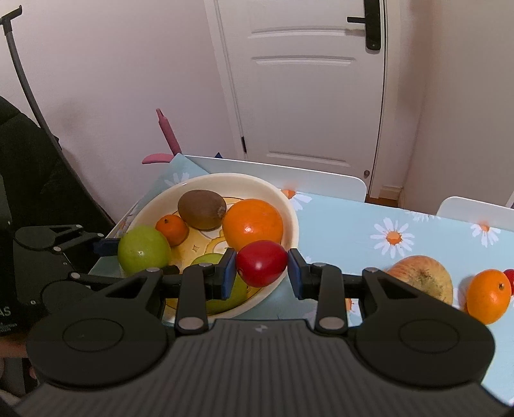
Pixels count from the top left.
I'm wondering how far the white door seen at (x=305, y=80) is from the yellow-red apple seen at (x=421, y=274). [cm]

106.3 cm

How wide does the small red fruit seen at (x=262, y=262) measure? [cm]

2.9 cm

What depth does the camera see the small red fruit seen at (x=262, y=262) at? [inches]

5.0 in

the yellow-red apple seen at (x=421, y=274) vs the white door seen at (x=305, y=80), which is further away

The white door

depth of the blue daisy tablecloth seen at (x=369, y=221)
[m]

0.265 m

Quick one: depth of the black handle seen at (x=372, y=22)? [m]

0.686 m

